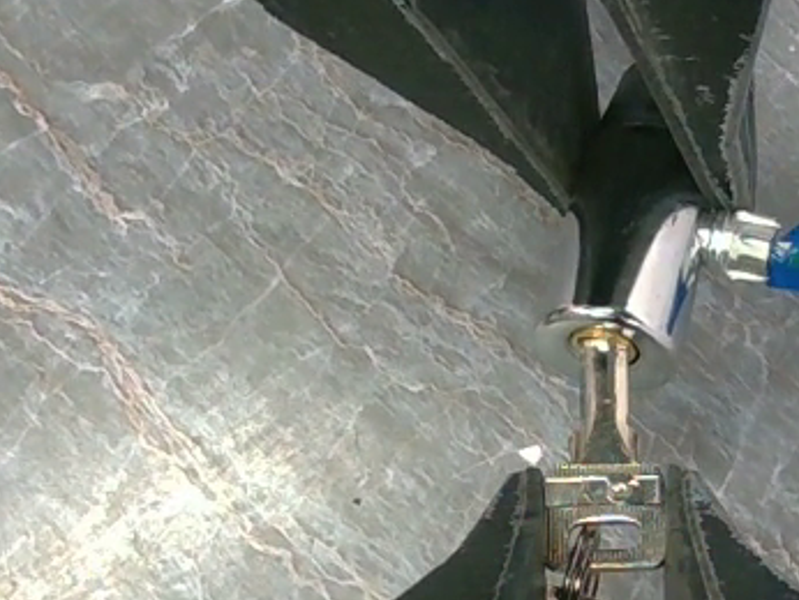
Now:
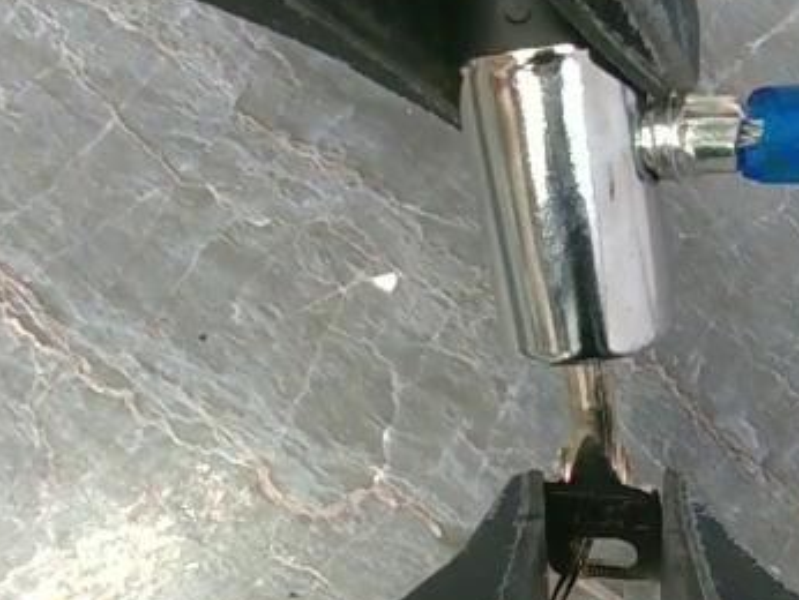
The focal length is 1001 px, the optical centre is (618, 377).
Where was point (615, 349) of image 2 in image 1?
moved
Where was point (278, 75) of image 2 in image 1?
[434, 239]
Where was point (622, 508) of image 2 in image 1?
moved
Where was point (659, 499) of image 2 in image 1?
on the gripper
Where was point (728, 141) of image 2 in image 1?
moved
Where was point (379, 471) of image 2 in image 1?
out of view
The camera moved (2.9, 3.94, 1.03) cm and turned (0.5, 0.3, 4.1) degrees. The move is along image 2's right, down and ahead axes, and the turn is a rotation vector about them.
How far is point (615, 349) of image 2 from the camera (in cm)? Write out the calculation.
Same point in image 1: it moved, so can't triangulate
Depth ≈ 13.2 cm
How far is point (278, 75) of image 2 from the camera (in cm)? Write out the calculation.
Same point in image 1: (434, 239)
Lens distortion: small
Corrected for the turn = (434, 239) rotated by (-0.5, -0.3, -4.1) degrees = (420, 261)
Shift in y = 261 − 75 = 186 px
Pixels from centre = 261 − 377 = -116 px
Depth = (focal length × move down − pixels from centre × move ahead) ÷ shift = (1001 × 3.94 − (-116) × 1.03) ÷ 186 = (3943.94 − (-119.48)) ÷ 186 = 4063.42 ÷ 186 = 21.8 cm
